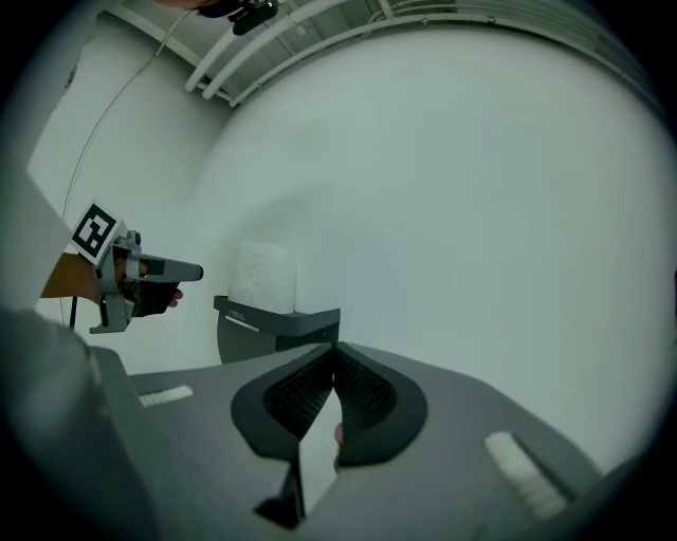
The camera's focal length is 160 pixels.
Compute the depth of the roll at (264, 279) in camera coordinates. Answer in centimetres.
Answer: 24.1 cm
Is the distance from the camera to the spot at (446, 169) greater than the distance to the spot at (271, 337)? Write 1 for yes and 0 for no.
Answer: 1
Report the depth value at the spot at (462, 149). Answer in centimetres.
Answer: 20.1 cm
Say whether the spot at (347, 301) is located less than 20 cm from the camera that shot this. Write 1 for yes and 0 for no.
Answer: 0
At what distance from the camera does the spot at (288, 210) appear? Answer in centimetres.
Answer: 32.8 cm
